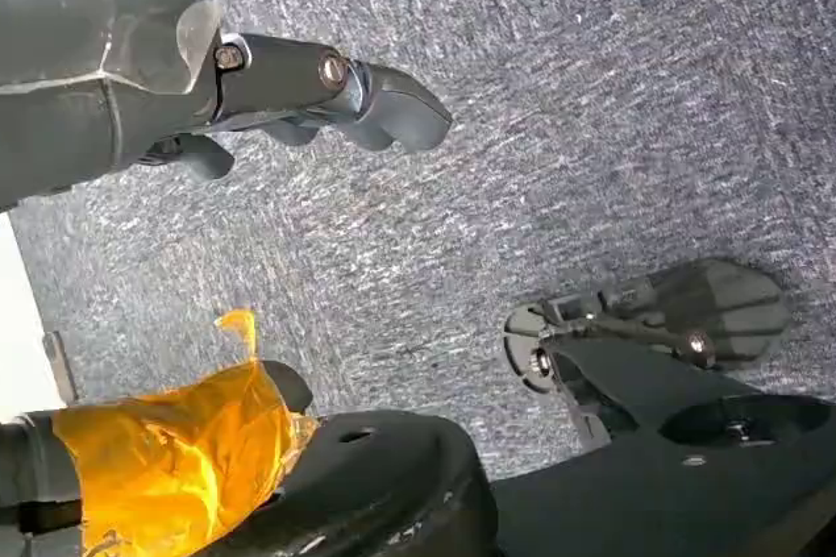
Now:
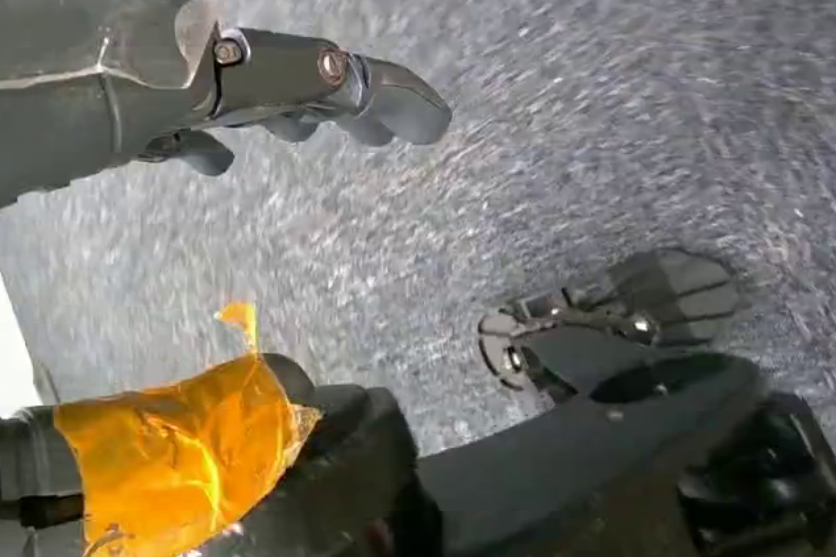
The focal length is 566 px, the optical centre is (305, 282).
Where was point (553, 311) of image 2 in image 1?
[588, 316]
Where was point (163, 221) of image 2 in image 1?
[184, 193]
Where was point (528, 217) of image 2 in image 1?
[568, 215]
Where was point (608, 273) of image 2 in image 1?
[648, 279]
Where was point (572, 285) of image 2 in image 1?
[608, 289]
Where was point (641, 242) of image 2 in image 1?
[687, 250]
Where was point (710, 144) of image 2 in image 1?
[774, 150]
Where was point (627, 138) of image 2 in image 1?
[683, 139]
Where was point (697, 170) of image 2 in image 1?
[756, 178]
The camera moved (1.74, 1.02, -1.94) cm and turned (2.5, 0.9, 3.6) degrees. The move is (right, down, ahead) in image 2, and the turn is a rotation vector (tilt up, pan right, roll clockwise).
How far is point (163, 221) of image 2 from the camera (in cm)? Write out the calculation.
Same point in image 1: (184, 193)
Lens distortion: small
Without the rotation = (184, 193) rotated by (-2.5, -0.9, -3.6) degrees = (171, 226)
Parallax in x = 171 - 163 = 8 px, too small to triangulate
Depth ~ 104.5 cm
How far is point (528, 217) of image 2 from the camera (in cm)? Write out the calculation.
Same point in image 1: (568, 215)
Lens distortion: small
Without the rotation = (568, 215) rotated by (-2.5, -0.9, -3.6) degrees = (552, 224)
Parallax in x = 552 - 528 = 24 px
Pixels from centre = 552 - 305 = 247 px
Depth = (focal length * move right - pixels from centre * move ahead) / parallax = (566 * 1.74 - 247 * (-1.94)) / 24 = (984.84 - (-479.18)) / 24 = 1464.02 / 24 = 61.0 cm
